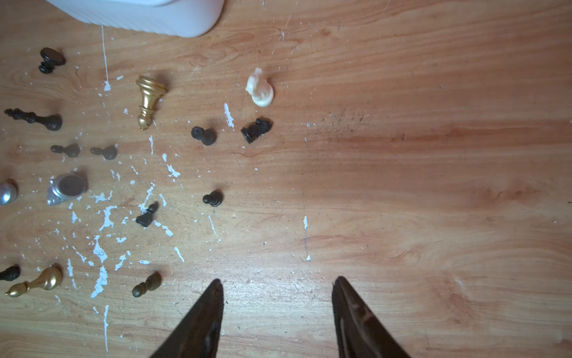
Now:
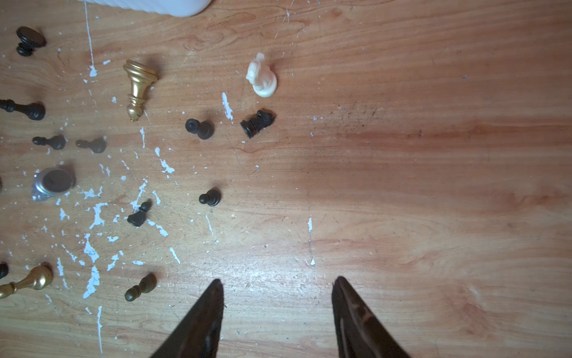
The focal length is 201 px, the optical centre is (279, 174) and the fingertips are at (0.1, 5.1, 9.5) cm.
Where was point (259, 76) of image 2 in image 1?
[258, 88]
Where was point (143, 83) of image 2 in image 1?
[153, 96]
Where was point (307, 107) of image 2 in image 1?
[301, 115]
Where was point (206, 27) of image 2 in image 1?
[210, 46]
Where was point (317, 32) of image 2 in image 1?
[309, 49]
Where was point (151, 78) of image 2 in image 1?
[160, 91]
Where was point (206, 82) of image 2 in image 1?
[209, 94]
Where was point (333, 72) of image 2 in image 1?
[324, 84]
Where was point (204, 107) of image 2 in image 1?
[208, 116]
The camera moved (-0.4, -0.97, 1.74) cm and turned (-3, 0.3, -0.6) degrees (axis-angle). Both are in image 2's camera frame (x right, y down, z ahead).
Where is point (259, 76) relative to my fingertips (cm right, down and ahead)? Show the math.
In image 1: (258, 88)
Lens distortion: small
With the camera's turn undone = (258, 88) rotated by (3, -0.3, 0.6) degrees = (257, 75)
Shift in x = 257 - 259 = -2 px, too small to triangulate
Estimated depth ≈ 17.2 cm
Right of the camera ≈ -1.7 cm
Down from the camera ≈ -7.8 cm
Offset = (right, down, depth) - fingertips = (-1.7, -7.8, 17.2) - (0.1, 5.1, 9.5) = (-1.8, -12.9, 7.7) cm
Is that point where the fingertips would close? no
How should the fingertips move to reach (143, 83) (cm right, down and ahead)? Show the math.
In image 1: (153, 96)
Lens distortion: small
With the camera's turn undone = (153, 96) rotated by (3, -0.3, 0.6) degrees = (150, 82)
Shift in x = 150 - 143 = 7 px, too small to triangulate
Estimated depth ≈ 20.9 cm
Right of the camera ≈ -14.2 cm
Down from the camera ≈ -8.8 cm
Offset = (right, down, depth) - fingertips = (-14.2, -8.8, 20.9) - (0.1, 5.1, 9.5) = (-14.3, -13.9, 11.4) cm
Is that point where the fingertips would close? no
